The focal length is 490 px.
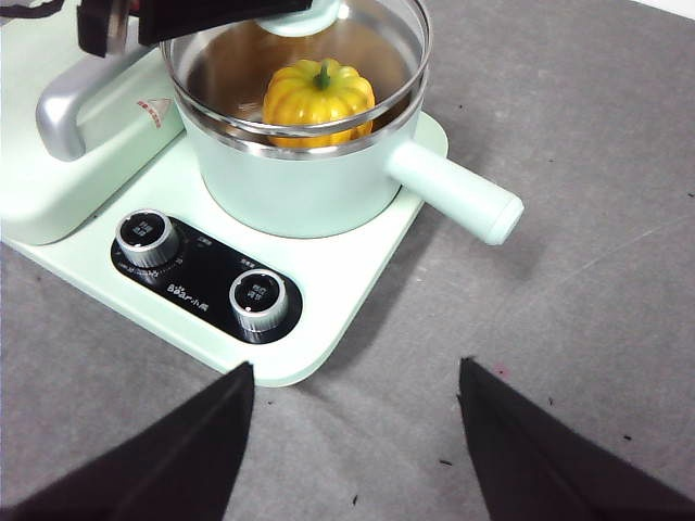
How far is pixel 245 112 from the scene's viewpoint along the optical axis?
36.8 centimetres

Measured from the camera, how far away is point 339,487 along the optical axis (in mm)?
305

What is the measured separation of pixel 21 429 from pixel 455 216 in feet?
0.994

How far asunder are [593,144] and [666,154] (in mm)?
70

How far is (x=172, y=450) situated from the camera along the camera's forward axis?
0.081 metres

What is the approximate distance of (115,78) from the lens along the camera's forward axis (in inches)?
12.50

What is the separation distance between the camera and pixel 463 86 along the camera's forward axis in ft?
1.669

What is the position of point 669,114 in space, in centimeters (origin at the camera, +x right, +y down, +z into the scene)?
(32.0, -14.8, 50.3)

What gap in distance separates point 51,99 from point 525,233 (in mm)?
354

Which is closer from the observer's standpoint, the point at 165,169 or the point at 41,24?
the point at 165,169

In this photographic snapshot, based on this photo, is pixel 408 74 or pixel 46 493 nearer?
pixel 46 493

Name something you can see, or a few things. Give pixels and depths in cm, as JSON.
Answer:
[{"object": "lid", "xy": [402, 33], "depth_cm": 31.4}, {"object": "yellow-orange pumpkin", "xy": [317, 98], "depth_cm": 33.3}, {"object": "steamer", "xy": [305, 185], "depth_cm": 28.4}]

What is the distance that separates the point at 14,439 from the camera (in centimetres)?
30.8

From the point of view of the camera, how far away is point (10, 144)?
317mm

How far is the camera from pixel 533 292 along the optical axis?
1.265 feet

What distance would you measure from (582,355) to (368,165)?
0.704 ft

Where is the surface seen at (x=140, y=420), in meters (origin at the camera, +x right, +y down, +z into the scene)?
(-0.139, 0.105, 0.318)

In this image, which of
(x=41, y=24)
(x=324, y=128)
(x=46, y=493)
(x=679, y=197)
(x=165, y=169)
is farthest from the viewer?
(x=679, y=197)
